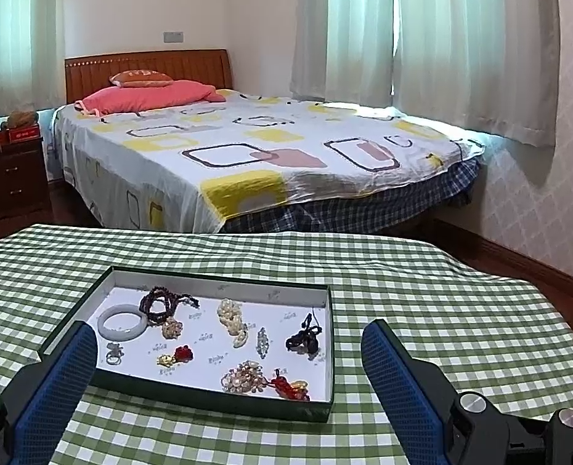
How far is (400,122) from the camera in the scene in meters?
1.758

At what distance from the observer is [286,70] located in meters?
2.494

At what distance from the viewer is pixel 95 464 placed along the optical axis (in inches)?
10.68

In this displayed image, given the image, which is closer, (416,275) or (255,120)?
(416,275)

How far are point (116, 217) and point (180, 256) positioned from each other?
0.761 m

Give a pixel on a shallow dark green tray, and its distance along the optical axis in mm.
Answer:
(307, 409), 340 mm

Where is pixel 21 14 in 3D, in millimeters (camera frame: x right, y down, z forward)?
(-1668, -1450, 1724)

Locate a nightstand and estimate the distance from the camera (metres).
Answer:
[12,180], 1.839 metres

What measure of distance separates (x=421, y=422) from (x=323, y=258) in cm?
62.0

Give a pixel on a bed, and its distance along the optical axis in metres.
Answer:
(261, 162), 0.977 metres

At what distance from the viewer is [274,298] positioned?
0.530 meters

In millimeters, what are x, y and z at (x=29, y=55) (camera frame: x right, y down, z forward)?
(-1638, -1176, 1865)

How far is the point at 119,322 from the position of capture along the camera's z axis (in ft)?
1.522

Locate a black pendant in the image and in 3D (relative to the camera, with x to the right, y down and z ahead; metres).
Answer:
[305,337], at (0.026, 0.127, 0.451)

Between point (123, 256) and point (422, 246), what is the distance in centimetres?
58.4

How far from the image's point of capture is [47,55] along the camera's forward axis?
192.0 cm

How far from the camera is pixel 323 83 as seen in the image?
2183 mm

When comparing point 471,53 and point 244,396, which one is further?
point 471,53

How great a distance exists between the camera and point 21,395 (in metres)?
0.067

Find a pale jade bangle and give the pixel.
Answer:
(121, 321)

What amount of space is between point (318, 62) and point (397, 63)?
20.87 inches

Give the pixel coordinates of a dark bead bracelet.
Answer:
(162, 304)

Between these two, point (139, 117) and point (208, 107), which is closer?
point (139, 117)
